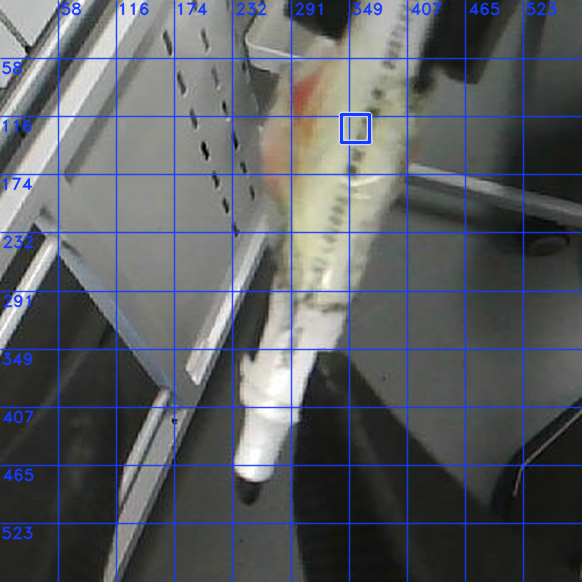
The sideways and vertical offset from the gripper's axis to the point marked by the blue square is 1.4 centimetres to the right and 4.5 centimetres up.
